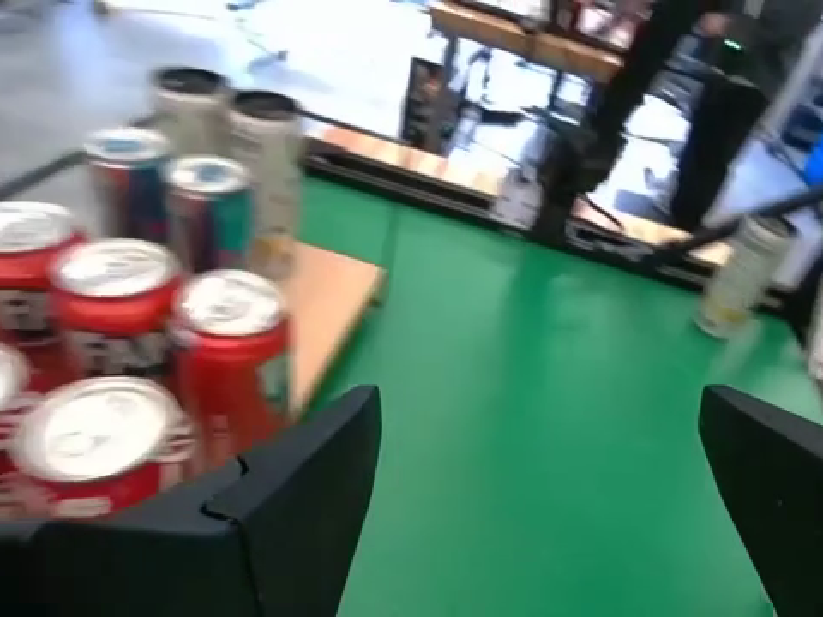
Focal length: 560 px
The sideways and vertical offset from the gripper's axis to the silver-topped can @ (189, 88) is 0.25 m to the left and 0.07 m up.
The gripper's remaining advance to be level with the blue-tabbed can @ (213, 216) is 0.28 m.
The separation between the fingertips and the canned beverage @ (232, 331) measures 0.23 m.
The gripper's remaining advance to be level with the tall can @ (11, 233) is 0.20 m.
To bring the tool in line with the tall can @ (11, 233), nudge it left.
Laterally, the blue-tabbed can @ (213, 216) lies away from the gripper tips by 0.20 m to the left.
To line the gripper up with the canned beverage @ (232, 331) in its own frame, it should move 0.15 m to the left and 0.05 m down.
